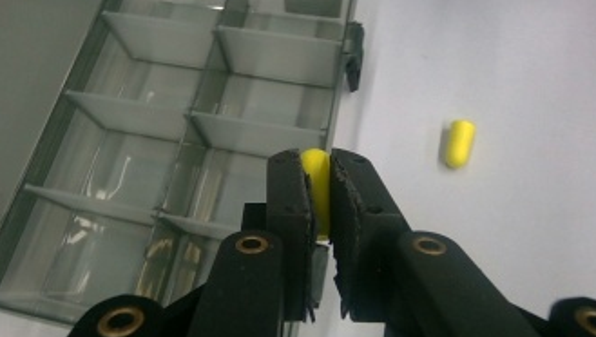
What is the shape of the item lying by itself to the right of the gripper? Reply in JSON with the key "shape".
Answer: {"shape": "cylinder with rounded ends"}
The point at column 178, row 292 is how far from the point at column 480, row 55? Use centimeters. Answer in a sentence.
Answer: It's about 21.6 centimetres.
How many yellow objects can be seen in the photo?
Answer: There are two yellow objects.
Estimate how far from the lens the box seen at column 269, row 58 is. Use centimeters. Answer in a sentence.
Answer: It's roughly 21.2 centimetres from the lens.
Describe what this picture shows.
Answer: A black gripper holds a small yellow piece beside a clear compartmented box, with a similar piece lying on a white surface.
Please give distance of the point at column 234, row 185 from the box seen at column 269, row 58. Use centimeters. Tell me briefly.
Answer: roughly 7.1 centimetres
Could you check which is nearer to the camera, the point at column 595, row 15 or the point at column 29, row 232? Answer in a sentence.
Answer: It's the point at column 29, row 232.
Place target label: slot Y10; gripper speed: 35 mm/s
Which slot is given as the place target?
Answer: Slot Y10
